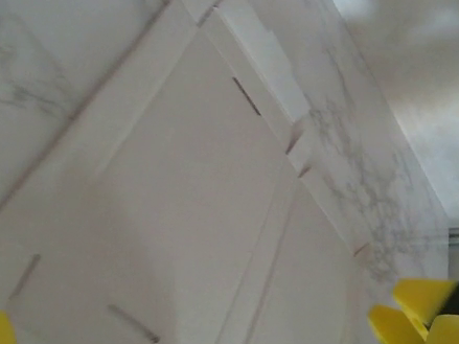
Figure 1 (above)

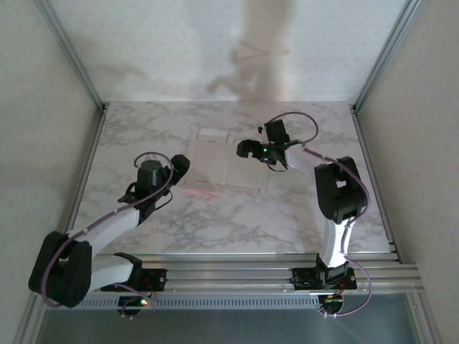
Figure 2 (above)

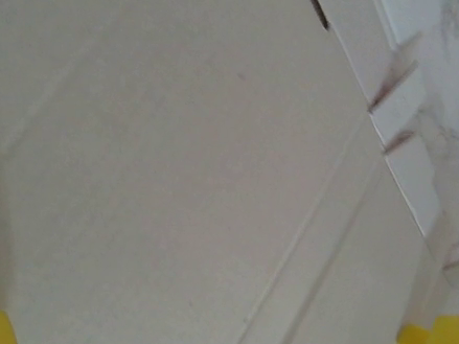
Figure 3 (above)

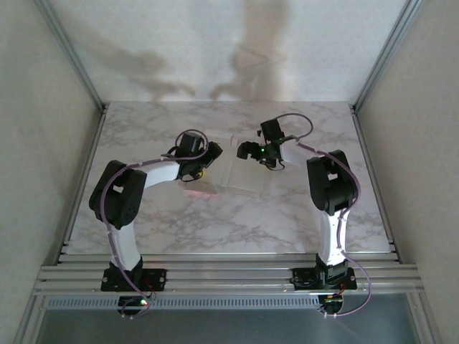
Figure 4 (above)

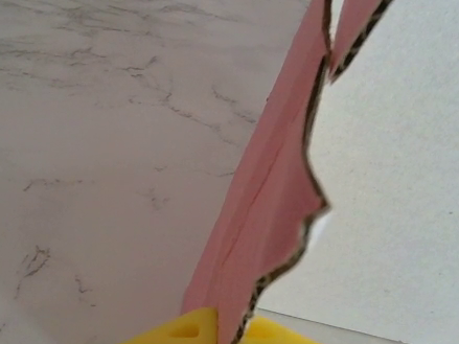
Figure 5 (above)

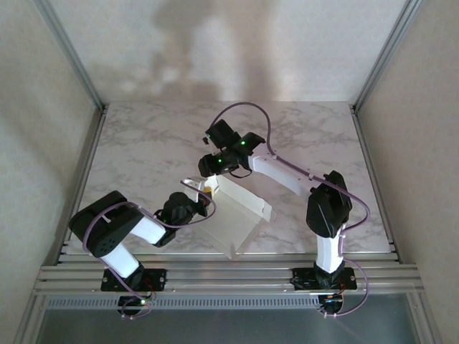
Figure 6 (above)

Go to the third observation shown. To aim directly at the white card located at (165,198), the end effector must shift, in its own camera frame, up.
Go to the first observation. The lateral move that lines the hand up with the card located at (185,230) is 2.3 centimeters left.
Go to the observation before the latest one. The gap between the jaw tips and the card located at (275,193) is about 4.5 centimeters.
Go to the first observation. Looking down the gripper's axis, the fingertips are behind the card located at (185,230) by 14.9 centimeters.
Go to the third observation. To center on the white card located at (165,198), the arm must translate left.
